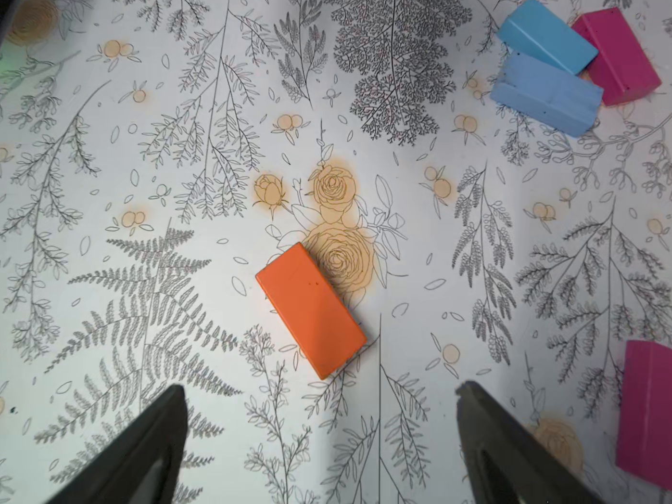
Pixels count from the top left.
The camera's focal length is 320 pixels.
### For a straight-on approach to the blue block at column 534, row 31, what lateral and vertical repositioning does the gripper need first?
Right 14.4 cm; up 9.5 cm

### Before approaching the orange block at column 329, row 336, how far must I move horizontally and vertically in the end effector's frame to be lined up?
Right 0.4 cm; down 3.4 cm

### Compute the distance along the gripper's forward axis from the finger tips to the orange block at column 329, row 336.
5.7 cm

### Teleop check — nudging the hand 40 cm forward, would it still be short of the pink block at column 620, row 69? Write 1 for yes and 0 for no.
0

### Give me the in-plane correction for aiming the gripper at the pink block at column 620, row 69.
Right 19.3 cm; up 7.5 cm

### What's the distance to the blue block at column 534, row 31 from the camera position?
22.0 cm

